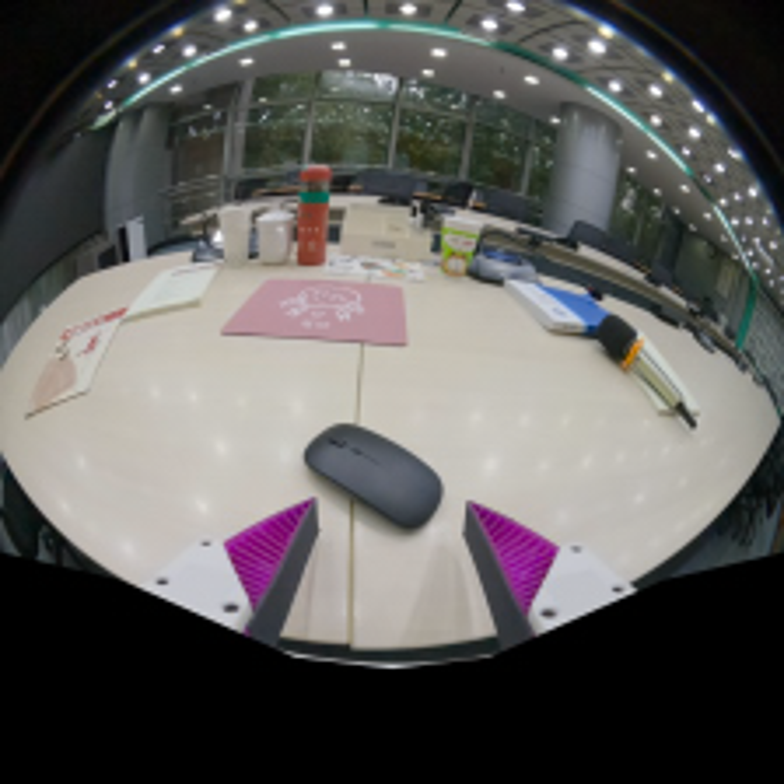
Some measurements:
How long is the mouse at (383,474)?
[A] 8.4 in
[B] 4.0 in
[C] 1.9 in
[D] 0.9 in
[B]
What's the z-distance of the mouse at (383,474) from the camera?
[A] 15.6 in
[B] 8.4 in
[B]
